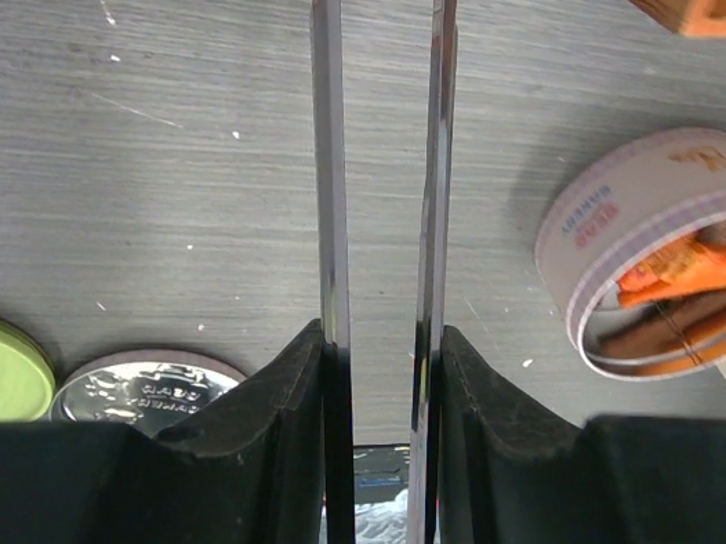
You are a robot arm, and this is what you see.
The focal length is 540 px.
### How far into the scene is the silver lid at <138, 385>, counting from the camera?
364 mm

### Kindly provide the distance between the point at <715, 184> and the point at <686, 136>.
40 mm

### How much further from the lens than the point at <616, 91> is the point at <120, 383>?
103 mm

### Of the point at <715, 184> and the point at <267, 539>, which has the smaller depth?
the point at <267, 539>

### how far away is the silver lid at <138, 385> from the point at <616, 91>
334 mm

